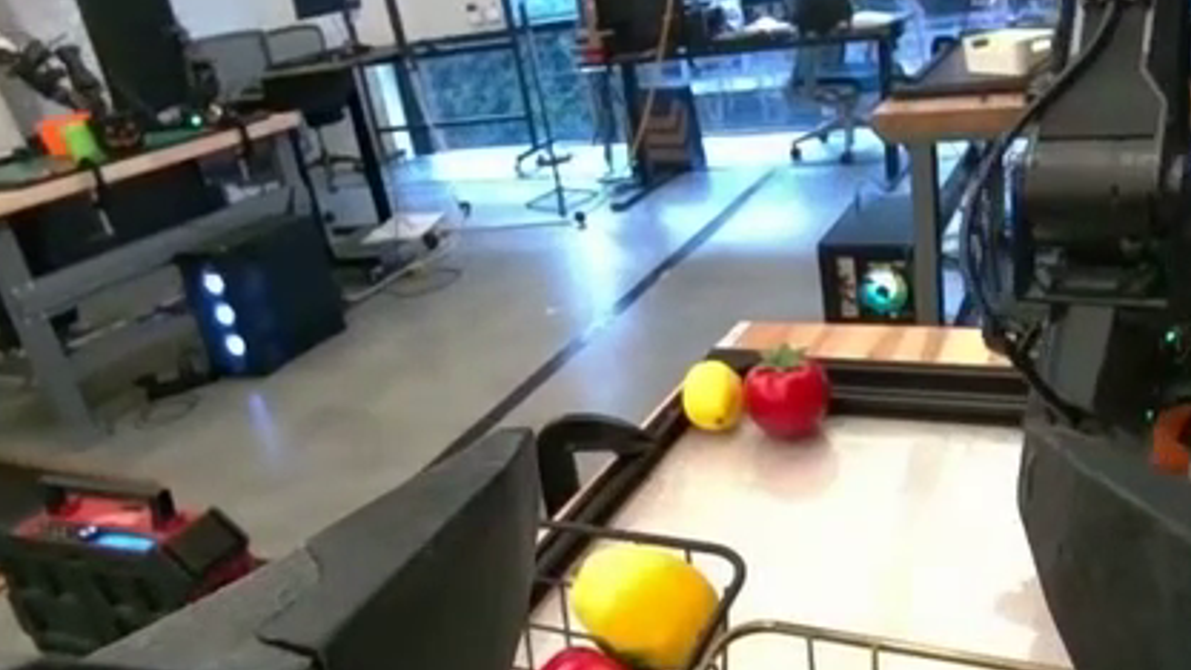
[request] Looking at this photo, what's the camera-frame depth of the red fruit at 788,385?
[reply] 0.741 meters
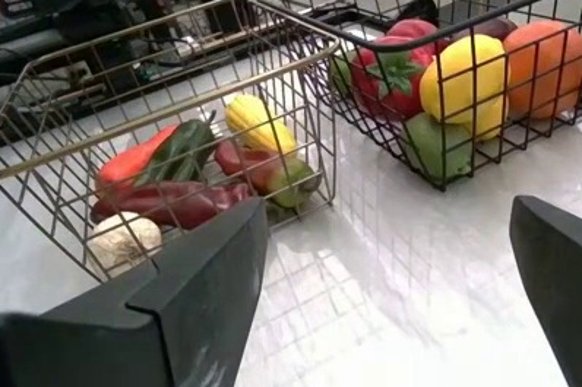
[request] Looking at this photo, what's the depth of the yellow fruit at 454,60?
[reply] 0.328 meters
